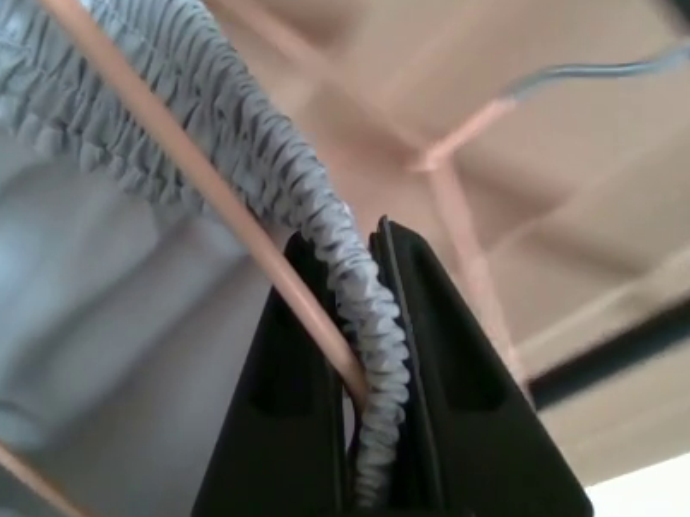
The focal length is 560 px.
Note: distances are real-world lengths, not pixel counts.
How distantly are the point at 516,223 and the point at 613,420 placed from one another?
476mm

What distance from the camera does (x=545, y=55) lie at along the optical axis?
1.238 feet

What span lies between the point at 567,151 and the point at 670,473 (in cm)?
77.9

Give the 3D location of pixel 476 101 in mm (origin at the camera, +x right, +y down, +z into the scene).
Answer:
(94, -113, 405)

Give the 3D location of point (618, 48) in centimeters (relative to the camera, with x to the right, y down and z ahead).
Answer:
(18.2, -14.0, 38.0)

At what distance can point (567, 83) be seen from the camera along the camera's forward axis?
39.6 centimetres

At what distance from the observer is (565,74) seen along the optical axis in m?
0.391

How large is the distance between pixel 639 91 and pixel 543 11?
0.359 ft

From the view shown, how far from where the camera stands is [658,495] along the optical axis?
0.979 meters

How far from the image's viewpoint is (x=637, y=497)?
99.6 cm

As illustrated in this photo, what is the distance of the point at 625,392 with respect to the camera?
78.0 cm

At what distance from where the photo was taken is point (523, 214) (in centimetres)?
51.8

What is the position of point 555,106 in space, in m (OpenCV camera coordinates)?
(0.152, -0.110, 0.412)

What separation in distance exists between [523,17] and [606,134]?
0.137m

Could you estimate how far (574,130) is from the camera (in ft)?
1.428

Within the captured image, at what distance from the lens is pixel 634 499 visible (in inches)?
39.33
